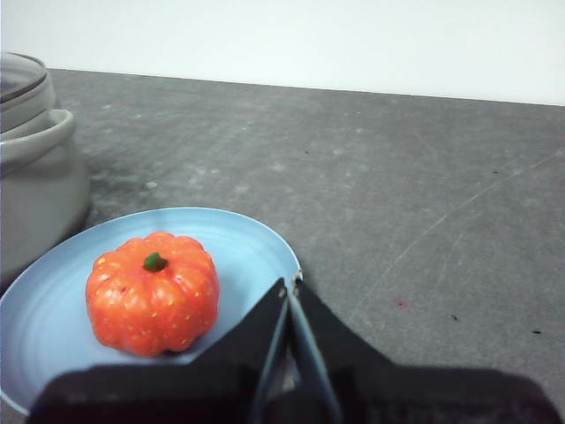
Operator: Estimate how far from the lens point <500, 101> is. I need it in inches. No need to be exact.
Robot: 27 inches
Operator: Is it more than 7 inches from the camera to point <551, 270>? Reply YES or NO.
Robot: YES
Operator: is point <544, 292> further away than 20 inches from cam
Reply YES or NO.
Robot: NO
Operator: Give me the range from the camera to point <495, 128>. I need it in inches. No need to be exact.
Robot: 23 inches
